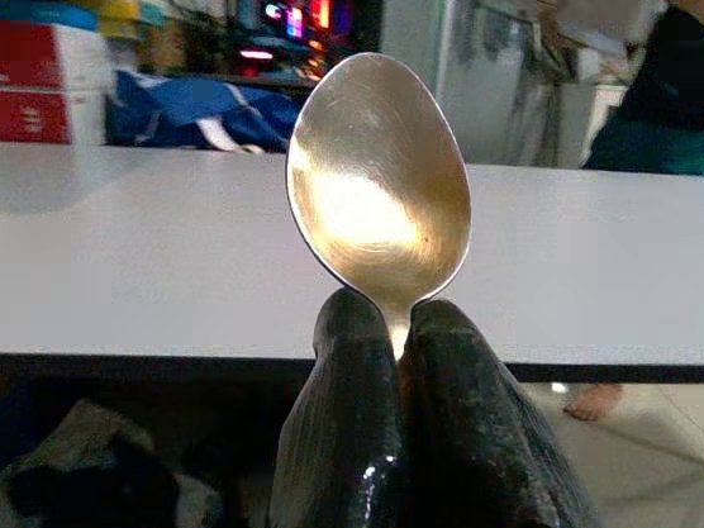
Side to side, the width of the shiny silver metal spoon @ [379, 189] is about 2.0 inches.
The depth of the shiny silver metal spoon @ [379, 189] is 4.7 inches.
